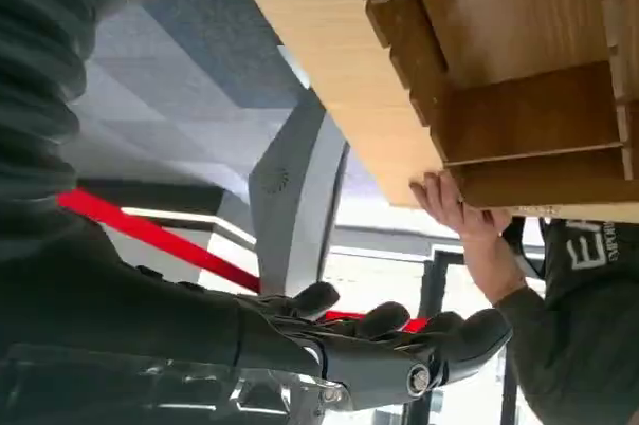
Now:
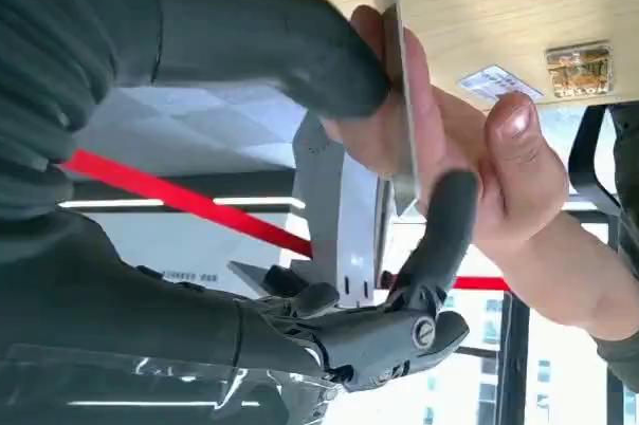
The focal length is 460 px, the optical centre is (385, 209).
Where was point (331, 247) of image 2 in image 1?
[280, 282]
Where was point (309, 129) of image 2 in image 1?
[267, 170]
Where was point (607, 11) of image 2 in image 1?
hidden
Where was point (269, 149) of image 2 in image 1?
[197, 166]
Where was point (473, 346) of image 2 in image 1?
hidden
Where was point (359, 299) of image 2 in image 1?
hidden
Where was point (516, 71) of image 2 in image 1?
hidden
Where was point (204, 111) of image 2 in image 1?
[138, 122]
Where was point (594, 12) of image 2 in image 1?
hidden
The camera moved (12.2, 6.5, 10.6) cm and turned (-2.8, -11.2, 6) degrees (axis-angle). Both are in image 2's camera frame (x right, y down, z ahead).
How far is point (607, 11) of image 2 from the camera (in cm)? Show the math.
Same point in image 1: hidden, so can't triangulate
Depth by eye: about 37.3 cm
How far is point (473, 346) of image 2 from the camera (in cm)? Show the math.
Same point in image 1: hidden, so can't triangulate
Depth by eye: about 341.4 cm
